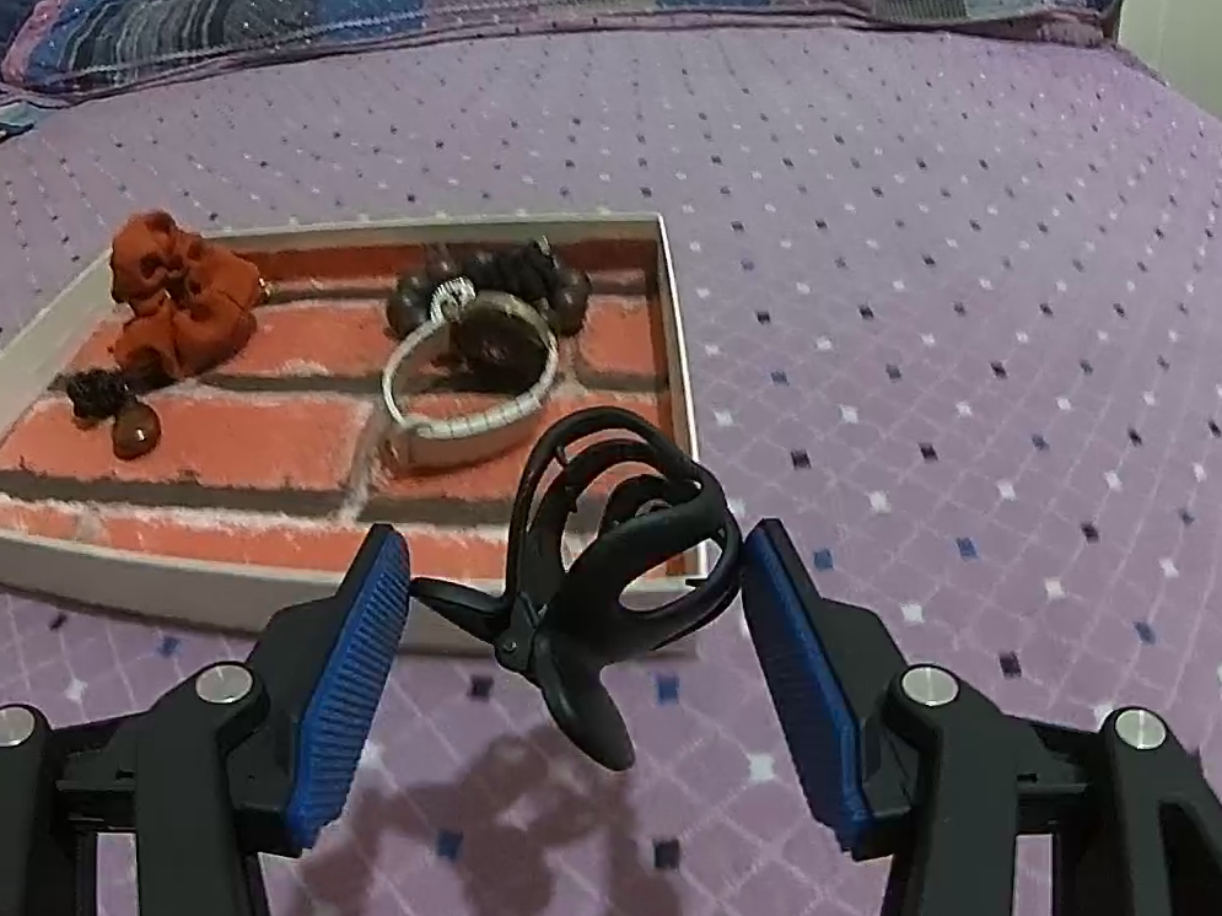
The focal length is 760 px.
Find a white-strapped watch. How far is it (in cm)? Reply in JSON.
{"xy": [420, 442], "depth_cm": 27.2}
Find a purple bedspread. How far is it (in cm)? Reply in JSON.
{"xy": [1069, 387], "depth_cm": 29.4}
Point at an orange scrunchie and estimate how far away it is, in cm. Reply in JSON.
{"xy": [195, 294], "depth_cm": 36.1}
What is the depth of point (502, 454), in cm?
29.0
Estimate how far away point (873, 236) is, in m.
0.42
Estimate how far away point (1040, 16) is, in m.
0.94
